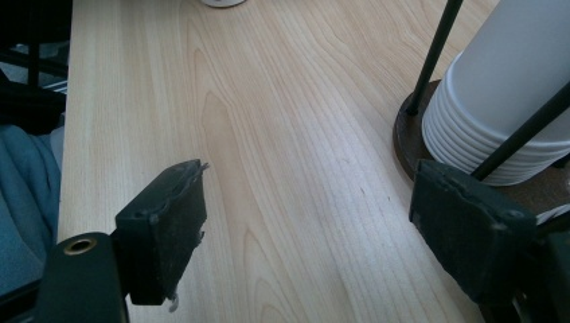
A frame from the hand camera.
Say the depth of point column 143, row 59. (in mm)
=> 279
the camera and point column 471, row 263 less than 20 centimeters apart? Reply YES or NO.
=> YES.
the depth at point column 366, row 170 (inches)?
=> 8.0
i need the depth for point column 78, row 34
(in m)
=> 0.308
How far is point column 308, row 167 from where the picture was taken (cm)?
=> 20.8
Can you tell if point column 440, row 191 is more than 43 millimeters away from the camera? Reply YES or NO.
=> YES.
